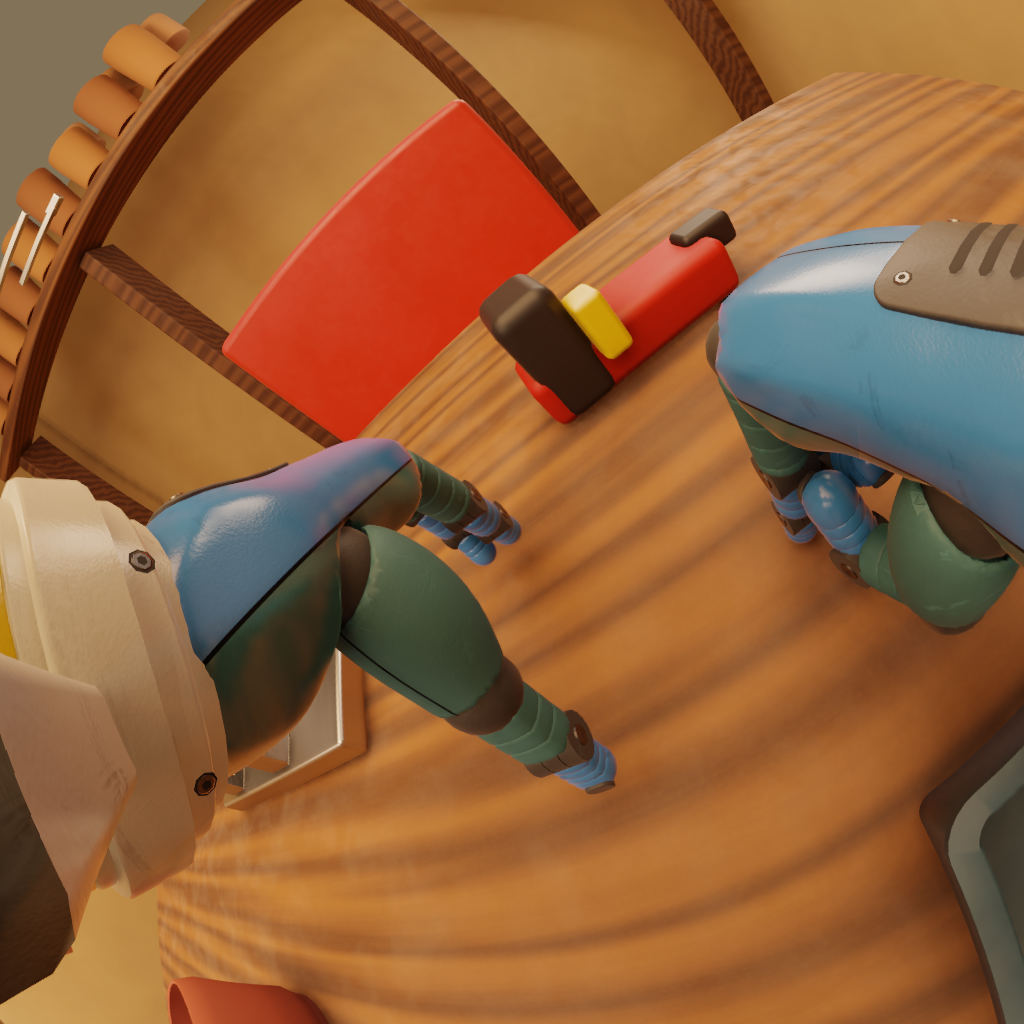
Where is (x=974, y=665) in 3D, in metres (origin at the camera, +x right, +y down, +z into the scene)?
(0.142, 0.047, 0.077)

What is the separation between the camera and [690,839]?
0.367 feet

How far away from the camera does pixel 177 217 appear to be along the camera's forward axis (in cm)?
123.0

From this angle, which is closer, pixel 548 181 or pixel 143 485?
pixel 548 181

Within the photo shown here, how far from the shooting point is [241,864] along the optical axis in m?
0.256

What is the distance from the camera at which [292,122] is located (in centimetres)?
115.0

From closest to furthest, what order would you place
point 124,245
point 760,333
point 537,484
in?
1. point 760,333
2. point 537,484
3. point 124,245

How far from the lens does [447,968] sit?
124mm

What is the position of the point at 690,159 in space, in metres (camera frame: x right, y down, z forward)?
(0.206, -0.407, 0.369)

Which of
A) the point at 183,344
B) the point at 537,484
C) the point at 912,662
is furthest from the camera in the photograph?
the point at 183,344

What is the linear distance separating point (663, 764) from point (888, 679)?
83mm

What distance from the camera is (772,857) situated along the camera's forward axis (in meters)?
0.091

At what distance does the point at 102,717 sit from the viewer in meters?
0.024

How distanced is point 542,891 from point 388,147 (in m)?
2.114

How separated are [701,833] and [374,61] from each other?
7.322 ft

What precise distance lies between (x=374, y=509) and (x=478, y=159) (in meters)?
0.977

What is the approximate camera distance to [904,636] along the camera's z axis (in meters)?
0.099

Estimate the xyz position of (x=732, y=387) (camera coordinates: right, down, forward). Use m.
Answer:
(0.045, -0.025, 0.080)

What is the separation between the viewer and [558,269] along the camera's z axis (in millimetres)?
405

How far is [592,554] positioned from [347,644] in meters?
0.142

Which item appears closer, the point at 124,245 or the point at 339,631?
the point at 339,631

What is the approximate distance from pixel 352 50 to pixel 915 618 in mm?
2231

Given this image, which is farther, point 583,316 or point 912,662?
point 583,316
